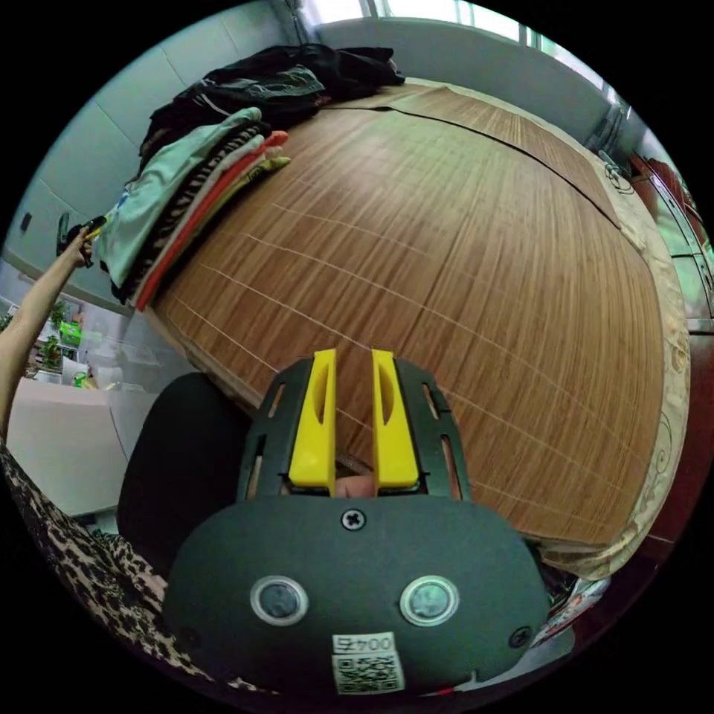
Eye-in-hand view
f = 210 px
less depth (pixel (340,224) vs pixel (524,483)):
pixel (524,483)
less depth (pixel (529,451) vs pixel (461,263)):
pixel (529,451)
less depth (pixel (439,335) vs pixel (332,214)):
pixel (439,335)
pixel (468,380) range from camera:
20 centimeters
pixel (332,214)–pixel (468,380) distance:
28 centimeters
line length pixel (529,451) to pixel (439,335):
17 centimeters
